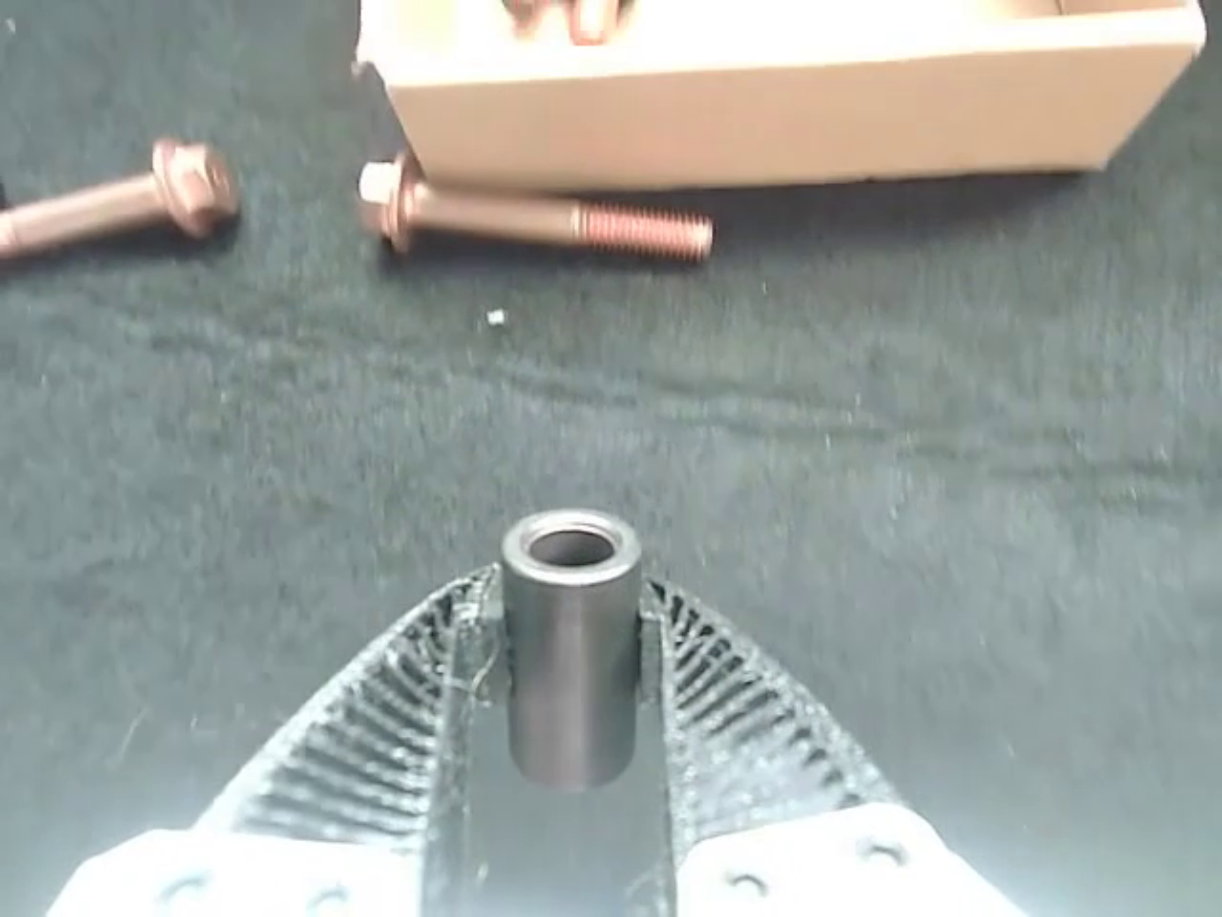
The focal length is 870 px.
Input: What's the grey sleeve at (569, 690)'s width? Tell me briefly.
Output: The width of the grey sleeve at (569, 690) is 1.8 cm.
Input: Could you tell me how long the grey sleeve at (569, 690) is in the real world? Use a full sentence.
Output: The object referred to as the grey sleeve at (569, 690) is roughly 4.2 cm long.
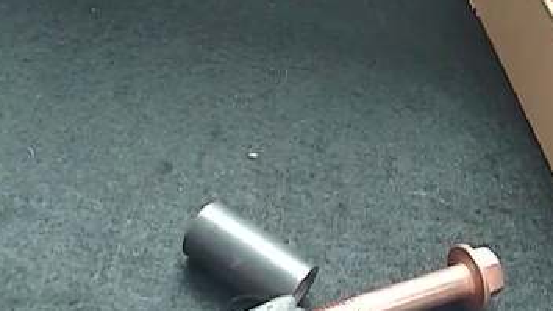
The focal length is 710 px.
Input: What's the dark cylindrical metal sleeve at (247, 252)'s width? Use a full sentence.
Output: The width of the dark cylindrical metal sleeve at (247, 252) is 1.7 cm.
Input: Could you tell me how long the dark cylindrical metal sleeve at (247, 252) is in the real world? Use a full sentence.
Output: The object referred to as the dark cylindrical metal sleeve at (247, 252) is roughly 3.4 cm long.
